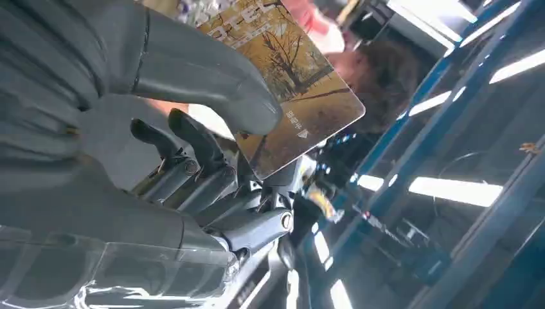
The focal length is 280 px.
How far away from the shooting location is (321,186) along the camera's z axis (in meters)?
2.114
